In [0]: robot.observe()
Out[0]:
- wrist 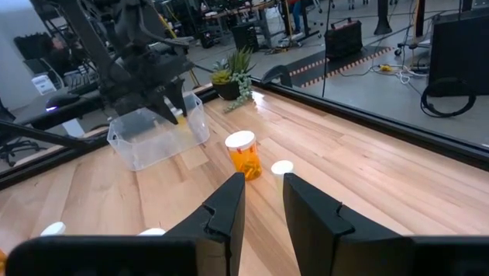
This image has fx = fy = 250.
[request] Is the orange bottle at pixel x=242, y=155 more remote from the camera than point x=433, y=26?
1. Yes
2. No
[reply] 2
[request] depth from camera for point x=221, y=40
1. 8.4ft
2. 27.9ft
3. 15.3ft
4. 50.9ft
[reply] 3
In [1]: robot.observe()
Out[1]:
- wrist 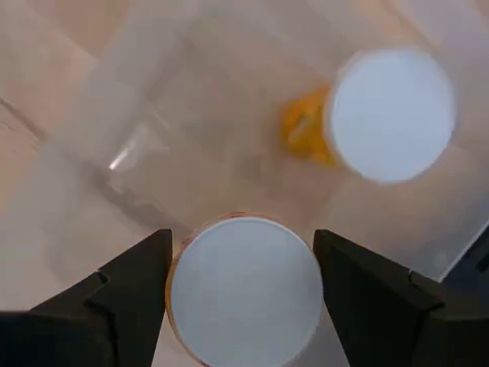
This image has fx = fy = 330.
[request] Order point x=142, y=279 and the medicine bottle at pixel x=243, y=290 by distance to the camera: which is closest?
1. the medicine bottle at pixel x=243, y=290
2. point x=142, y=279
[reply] 2
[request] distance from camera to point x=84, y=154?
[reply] 0.6ft
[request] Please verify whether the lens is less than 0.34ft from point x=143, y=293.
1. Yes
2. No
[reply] 1
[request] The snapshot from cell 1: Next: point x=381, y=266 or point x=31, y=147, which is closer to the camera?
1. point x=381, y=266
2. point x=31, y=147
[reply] 1
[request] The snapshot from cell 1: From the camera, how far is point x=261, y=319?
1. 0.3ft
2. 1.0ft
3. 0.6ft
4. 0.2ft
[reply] 1
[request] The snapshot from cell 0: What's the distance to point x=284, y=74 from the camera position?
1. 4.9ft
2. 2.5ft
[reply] 2
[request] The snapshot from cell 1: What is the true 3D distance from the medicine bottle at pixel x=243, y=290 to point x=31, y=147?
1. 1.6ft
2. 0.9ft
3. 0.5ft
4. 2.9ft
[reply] 3
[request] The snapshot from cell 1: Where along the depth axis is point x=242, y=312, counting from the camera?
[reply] 0.3ft
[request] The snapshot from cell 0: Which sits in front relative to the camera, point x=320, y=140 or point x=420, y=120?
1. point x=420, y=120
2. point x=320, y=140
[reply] 2
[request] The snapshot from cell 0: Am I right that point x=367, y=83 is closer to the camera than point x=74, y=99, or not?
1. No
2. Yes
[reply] 1
